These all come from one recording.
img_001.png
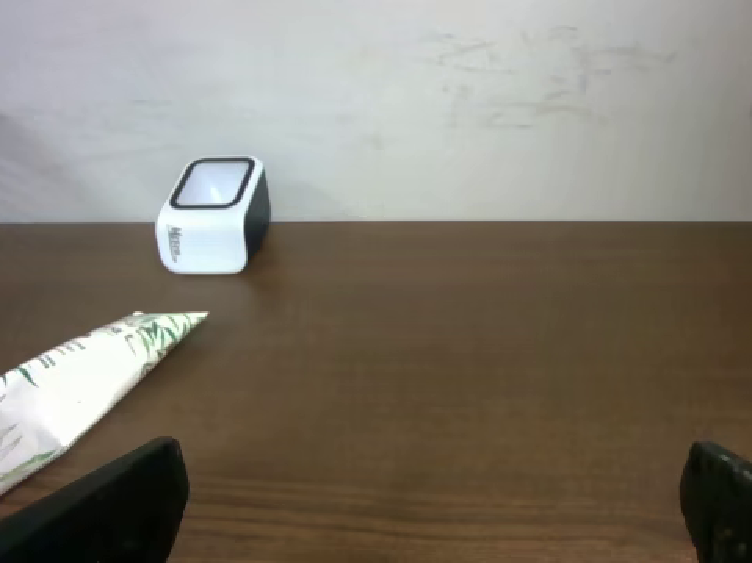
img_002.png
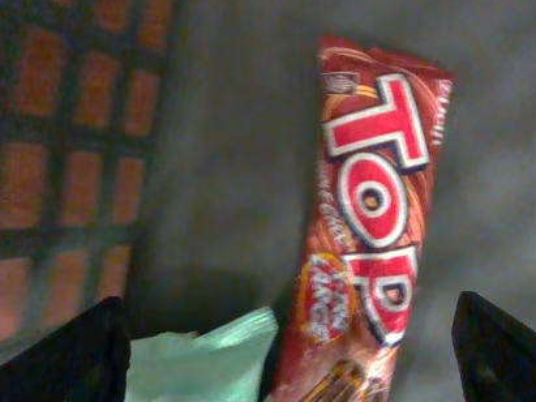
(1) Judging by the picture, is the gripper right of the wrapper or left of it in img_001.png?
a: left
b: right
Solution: b: right
